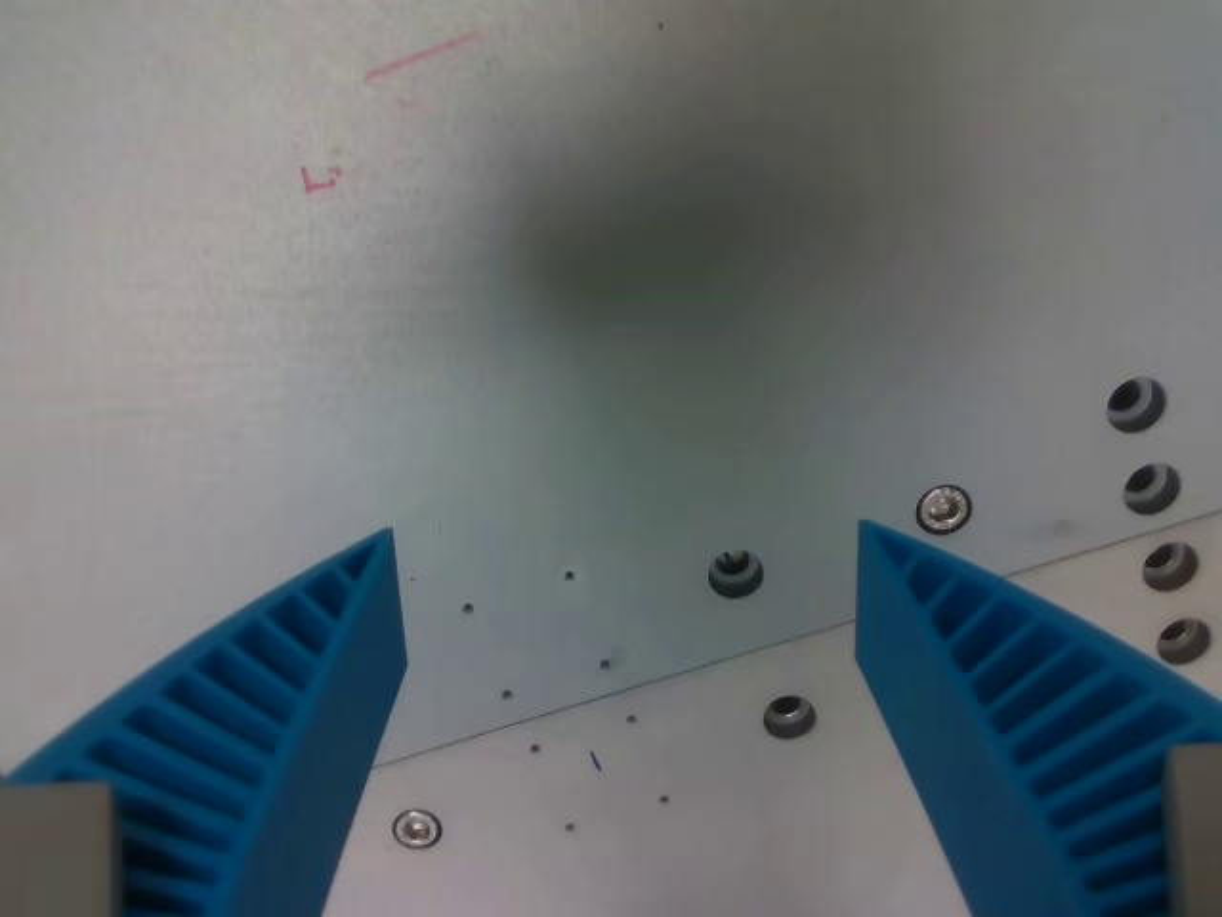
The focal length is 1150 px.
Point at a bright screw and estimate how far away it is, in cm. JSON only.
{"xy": [946, 509], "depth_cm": 36.0}
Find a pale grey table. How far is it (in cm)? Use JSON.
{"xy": [230, 423], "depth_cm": 34.9}
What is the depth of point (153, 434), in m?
0.35
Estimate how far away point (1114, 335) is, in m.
0.34
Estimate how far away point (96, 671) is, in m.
0.38
